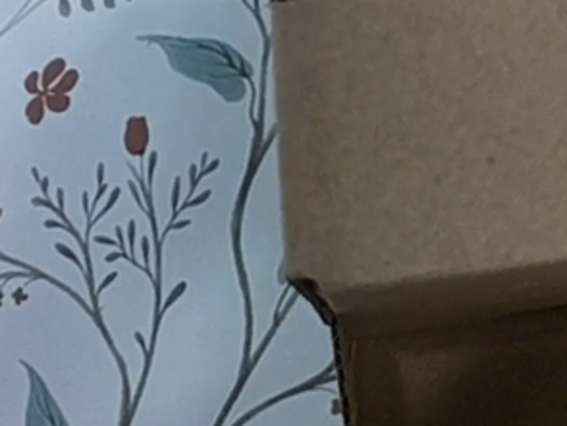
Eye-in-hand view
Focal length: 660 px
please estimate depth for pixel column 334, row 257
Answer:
2.8 inches
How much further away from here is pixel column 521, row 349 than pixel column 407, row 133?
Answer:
1.7 inches
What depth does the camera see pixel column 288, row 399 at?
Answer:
5.1 inches
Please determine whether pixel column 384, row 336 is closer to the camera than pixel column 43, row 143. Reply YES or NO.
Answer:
YES
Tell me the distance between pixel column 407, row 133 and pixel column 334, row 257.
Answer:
0.6 inches
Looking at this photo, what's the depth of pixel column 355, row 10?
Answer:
3.0 inches
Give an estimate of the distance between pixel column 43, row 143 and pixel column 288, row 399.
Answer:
3.3 inches
